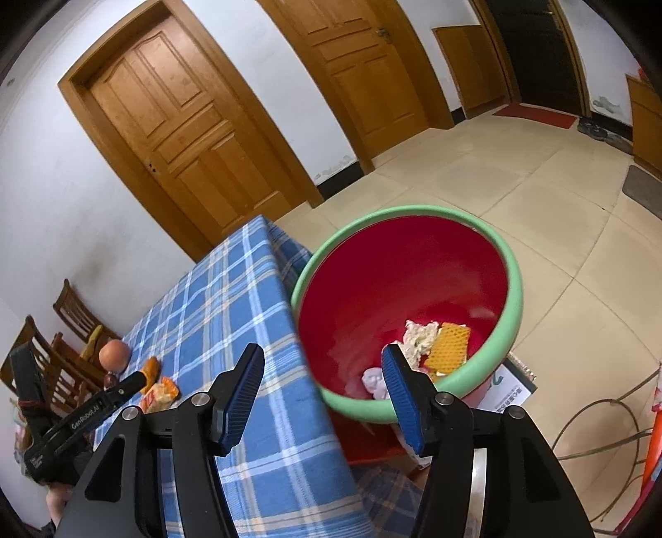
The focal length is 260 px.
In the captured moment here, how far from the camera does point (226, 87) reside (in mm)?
1222

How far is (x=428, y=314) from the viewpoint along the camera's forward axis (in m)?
0.411

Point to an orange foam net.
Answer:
[449,346]

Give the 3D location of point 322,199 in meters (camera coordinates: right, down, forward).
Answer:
(-0.024, -0.576, 1.701)

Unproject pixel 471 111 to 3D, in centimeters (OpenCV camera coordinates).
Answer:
(128.6, -151.8, 160.6)

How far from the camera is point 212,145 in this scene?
4.715ft

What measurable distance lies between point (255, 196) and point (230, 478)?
183.5 cm

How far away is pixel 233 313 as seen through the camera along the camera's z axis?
0.299m

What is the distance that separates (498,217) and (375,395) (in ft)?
3.098

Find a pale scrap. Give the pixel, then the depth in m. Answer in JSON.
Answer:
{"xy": [375, 379], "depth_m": 0.389}

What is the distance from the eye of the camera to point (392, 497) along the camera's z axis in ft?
0.657

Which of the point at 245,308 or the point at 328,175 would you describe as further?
the point at 328,175

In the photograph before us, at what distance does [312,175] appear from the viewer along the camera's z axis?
1593mm

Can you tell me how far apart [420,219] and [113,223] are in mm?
1833

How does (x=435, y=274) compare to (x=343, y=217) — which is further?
(x=343, y=217)

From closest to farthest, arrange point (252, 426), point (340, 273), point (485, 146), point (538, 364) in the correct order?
point (252, 426), point (340, 273), point (538, 364), point (485, 146)

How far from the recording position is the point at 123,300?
153.5 cm

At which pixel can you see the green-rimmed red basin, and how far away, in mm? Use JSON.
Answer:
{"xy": [515, 290], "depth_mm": 152}

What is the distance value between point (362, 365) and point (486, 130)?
6.575ft

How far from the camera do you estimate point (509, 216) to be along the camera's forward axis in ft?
2.783

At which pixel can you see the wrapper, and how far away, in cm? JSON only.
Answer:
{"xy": [164, 391], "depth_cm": 24.7}
